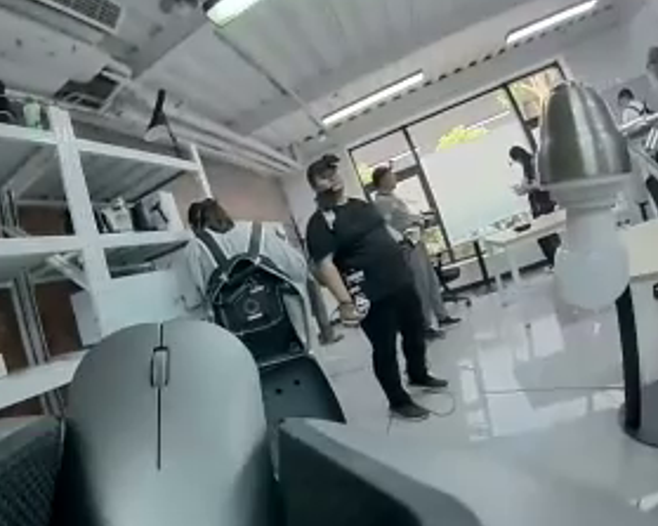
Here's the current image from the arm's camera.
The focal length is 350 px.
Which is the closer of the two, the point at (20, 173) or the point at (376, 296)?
point at (20, 173)
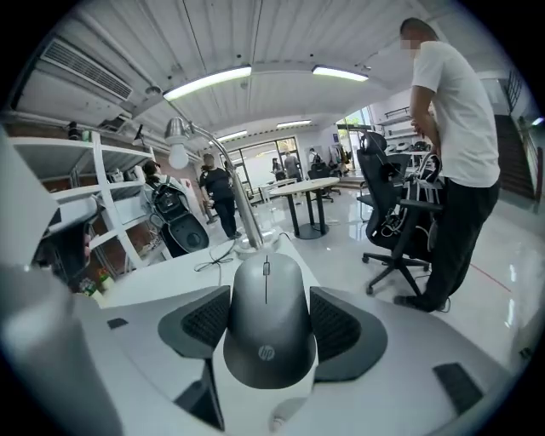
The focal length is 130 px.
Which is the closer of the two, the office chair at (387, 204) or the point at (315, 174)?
office chair at (387, 204)
